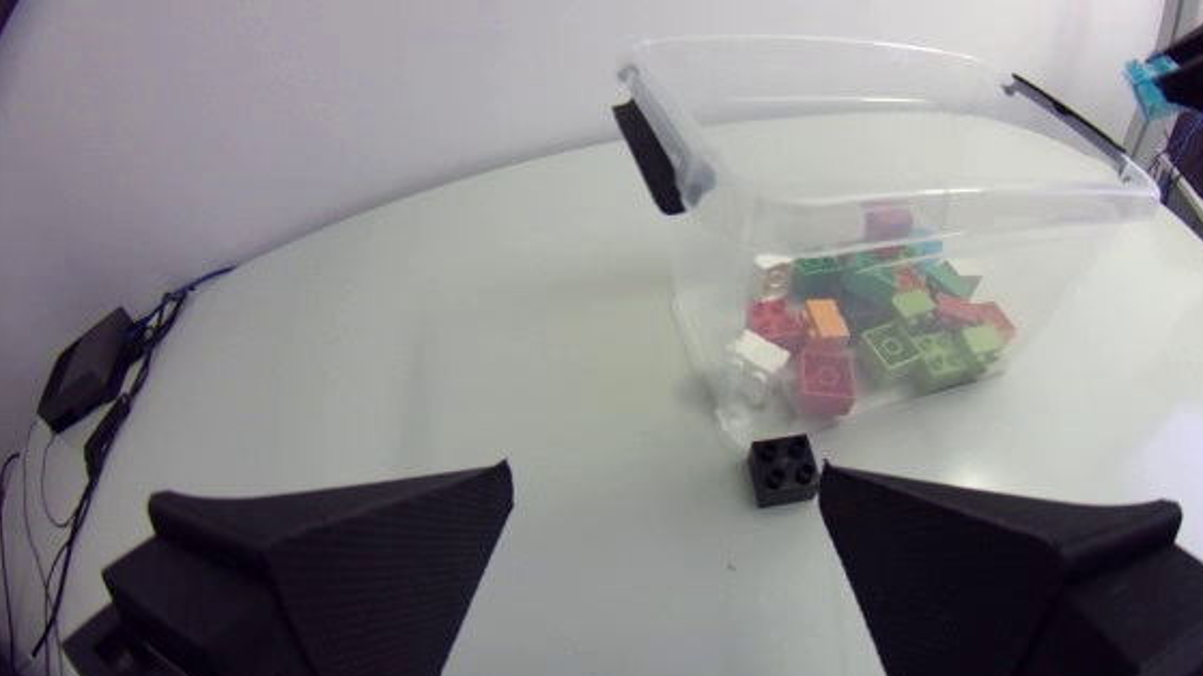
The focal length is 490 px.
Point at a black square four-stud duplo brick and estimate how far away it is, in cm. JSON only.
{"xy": [782, 463], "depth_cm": 24.3}
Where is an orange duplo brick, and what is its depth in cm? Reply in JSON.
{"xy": [825, 326], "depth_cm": 18.6}
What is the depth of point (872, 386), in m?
0.249
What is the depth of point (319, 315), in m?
0.357
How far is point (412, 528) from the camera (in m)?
0.065
